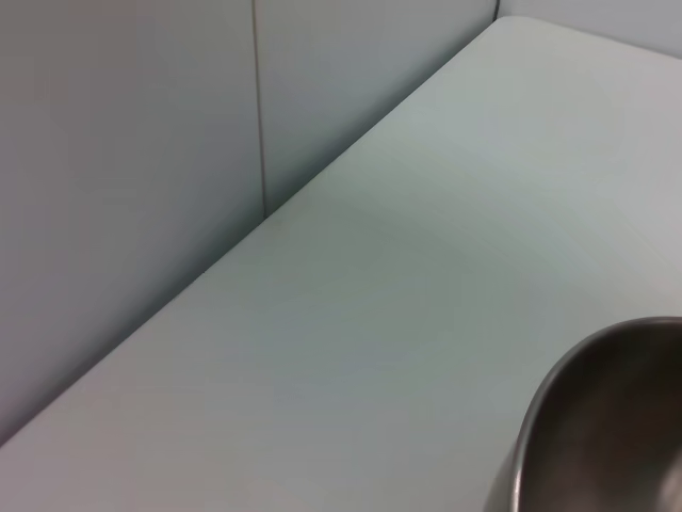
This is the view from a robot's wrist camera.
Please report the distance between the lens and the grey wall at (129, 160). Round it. 0.33 meters
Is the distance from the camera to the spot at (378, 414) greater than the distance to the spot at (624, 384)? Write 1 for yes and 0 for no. 1
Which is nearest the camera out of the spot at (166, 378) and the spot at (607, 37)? The spot at (166, 378)
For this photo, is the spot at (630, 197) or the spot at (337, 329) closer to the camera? The spot at (337, 329)
